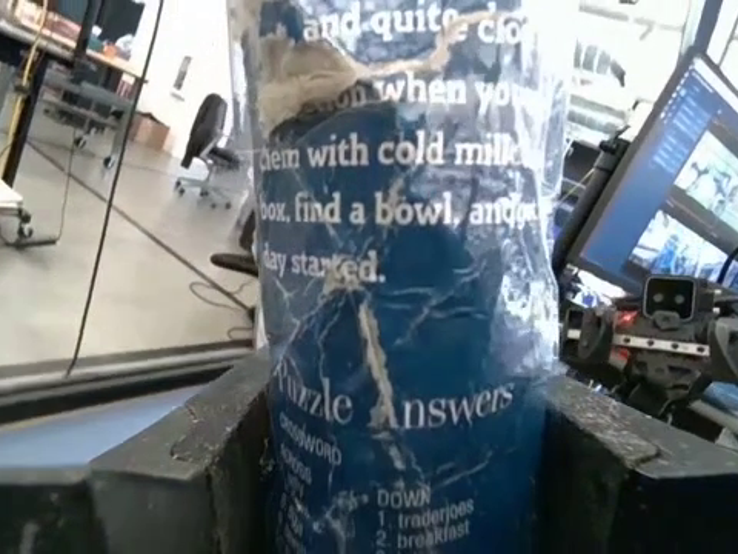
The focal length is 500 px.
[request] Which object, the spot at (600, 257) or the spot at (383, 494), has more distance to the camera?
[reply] The spot at (600, 257)
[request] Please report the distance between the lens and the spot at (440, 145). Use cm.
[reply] 6.3 cm
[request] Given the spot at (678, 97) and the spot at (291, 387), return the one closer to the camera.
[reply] The spot at (291, 387)
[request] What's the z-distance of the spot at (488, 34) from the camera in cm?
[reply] 6.4 cm
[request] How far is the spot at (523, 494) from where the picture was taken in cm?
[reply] 7.4 cm
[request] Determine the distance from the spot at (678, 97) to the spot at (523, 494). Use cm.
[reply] 106.1 cm
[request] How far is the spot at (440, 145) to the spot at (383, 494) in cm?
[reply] 4.7 cm
